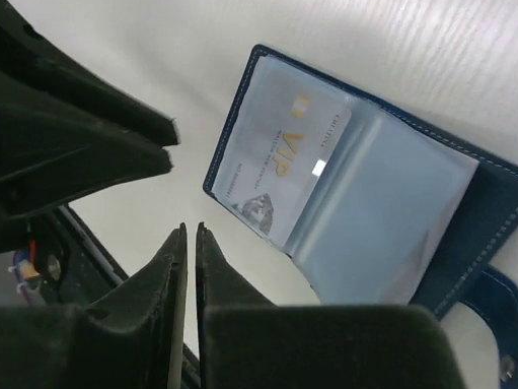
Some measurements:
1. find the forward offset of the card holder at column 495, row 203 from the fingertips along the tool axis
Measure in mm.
12
